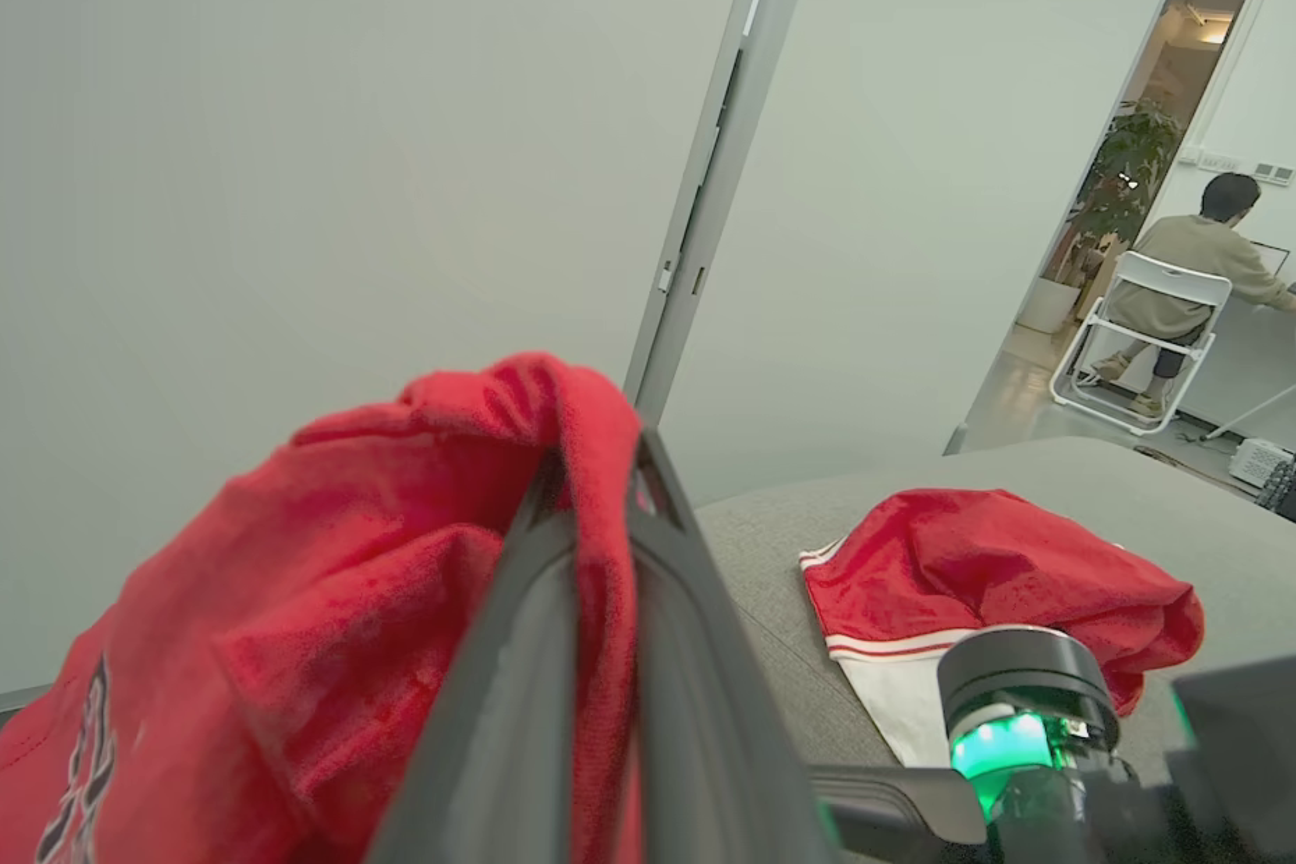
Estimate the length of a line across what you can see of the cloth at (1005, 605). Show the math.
True span ≈ 20.8 cm
Opposite edges: (830, 653), (1154, 565)
Span in pixels = √((1154 − 830)² + (653 − 565)²) = 336 px
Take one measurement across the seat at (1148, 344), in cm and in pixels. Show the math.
True span ≈ 52.1 cm
Opposite edges: (1089, 313), (1196, 370)
Span in pixels = √((1196 − 1089)² + (370 − 313)²) = 121 px
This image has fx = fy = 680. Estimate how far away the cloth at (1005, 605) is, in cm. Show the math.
Distance = focal length × true span ÷ span in pixels = 680 × 20.8 ÷ 336 = 42.1 cm
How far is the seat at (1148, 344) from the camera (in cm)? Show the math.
Distance = focal length × true span ÷ span in pixels = 680 × 52.1 ÷ 121 = 292.8 cm
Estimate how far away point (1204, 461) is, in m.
2.91
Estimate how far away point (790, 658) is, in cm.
46.1
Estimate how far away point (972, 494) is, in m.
0.50
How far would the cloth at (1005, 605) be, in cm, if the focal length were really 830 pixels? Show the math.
Distance = focal length × true span ÷ span in pixels = 830 × 20.8 ÷ 336 = 51.4 cm
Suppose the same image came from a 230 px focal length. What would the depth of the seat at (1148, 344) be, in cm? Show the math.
Distance = focal length × true span ÷ span in pixels = 230 × 52.1 ÷ 121 = 99.0 cm
